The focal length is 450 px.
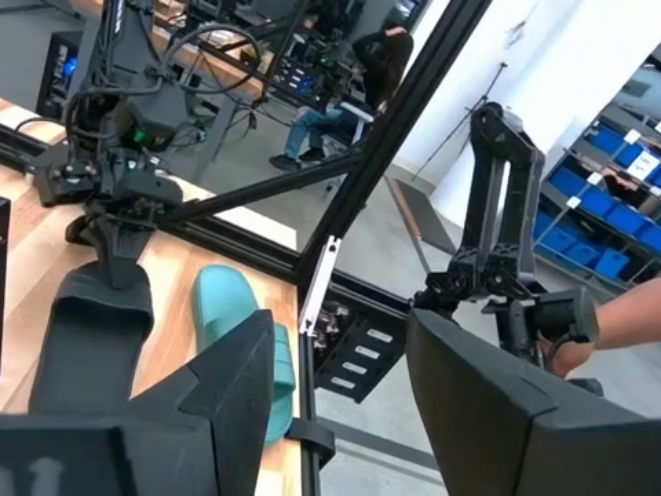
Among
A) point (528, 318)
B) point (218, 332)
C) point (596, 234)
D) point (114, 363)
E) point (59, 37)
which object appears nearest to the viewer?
point (114, 363)

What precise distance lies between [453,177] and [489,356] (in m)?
5.319

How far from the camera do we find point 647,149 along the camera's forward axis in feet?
15.961

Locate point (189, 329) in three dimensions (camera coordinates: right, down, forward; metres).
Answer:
(-0.174, 0.101, 0.536)

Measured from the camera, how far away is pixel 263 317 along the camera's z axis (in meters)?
0.098

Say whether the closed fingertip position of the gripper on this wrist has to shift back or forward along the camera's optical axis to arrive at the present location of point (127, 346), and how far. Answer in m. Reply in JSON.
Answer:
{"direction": "forward", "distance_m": 0.332}

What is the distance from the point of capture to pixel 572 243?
5.409 metres

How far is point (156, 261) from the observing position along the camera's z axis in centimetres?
60.6

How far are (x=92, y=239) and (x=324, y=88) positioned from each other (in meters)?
1.710

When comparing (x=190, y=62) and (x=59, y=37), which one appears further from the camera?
(x=59, y=37)

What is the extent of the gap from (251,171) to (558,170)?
12.262 feet

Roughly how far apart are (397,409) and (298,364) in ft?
5.478

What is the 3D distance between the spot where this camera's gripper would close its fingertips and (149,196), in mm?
386

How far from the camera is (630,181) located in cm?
504.6

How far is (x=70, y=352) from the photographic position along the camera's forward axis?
0.404m

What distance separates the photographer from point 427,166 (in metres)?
5.320

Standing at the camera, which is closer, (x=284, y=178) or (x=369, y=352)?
(x=284, y=178)

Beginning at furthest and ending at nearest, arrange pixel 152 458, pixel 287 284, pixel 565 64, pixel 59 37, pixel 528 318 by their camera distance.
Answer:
pixel 565 64
pixel 59 37
pixel 287 284
pixel 528 318
pixel 152 458

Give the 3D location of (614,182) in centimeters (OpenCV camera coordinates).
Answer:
(312.6, -72.1, 509.7)

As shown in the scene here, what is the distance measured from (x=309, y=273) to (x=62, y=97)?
7.643 ft

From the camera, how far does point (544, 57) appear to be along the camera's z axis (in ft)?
14.699

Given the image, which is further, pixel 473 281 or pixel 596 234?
pixel 596 234

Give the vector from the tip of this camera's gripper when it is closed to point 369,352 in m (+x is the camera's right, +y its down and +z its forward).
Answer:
(0.067, 0.170, 0.711)

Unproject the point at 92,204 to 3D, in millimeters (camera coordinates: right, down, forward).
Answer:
(-254, -46, 459)

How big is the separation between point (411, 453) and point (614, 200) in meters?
4.447

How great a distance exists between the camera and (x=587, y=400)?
6.2 cm

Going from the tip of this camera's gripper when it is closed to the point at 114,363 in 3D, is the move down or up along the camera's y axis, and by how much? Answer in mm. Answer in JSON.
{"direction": "down", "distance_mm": 92}
